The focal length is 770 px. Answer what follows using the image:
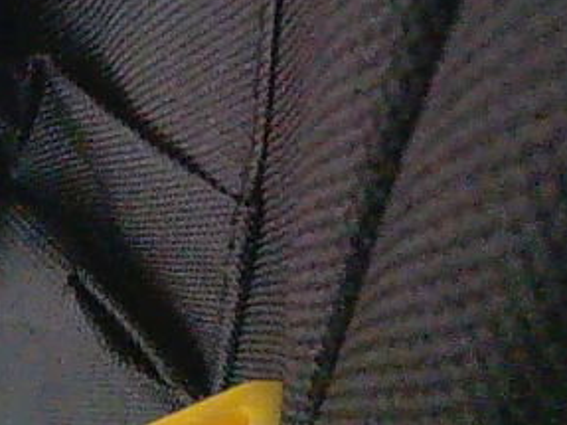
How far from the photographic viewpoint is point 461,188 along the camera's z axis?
0.05 meters

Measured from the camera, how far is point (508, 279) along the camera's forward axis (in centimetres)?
4.7

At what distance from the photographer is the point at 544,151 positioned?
0.04 metres

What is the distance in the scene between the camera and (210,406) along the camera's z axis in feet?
0.28

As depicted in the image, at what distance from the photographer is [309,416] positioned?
0.06 meters

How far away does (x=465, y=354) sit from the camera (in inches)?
1.96

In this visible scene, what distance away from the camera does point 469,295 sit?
4.9 centimetres

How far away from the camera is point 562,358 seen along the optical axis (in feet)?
0.15

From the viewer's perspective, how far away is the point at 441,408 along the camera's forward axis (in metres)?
0.05
